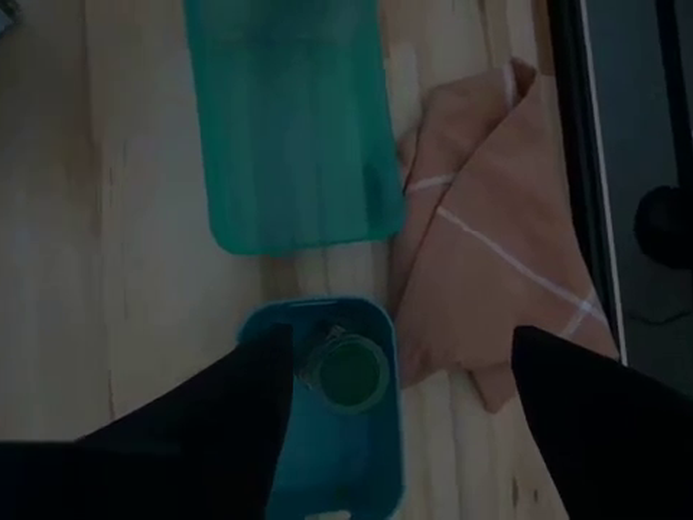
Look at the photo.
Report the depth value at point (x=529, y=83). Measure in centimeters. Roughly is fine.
38 centimeters
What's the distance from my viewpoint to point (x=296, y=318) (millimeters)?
345 millimeters
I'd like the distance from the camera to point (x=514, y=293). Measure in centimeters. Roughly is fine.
38 centimeters
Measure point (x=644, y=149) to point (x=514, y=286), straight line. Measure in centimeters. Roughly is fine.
131 centimeters
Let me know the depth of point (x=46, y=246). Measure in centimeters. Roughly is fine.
34 centimeters
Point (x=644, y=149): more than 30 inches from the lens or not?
yes
